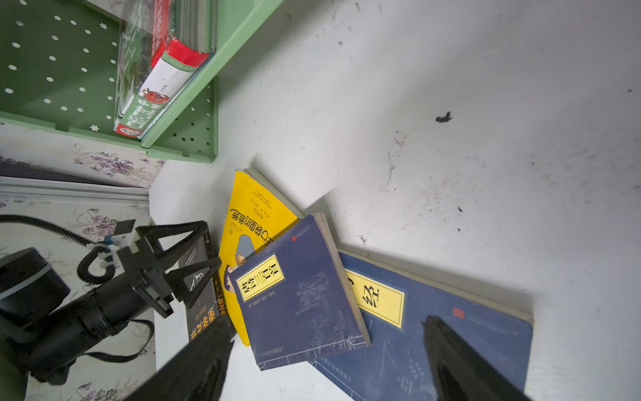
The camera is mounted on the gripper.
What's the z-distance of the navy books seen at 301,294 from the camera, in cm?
25.8 cm
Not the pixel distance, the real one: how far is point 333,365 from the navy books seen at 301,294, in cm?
7.5 cm
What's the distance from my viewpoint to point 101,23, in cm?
36.0 cm
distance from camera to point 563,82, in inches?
5.8 in
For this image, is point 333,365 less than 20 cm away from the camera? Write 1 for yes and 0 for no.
0
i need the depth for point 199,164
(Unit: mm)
524 mm
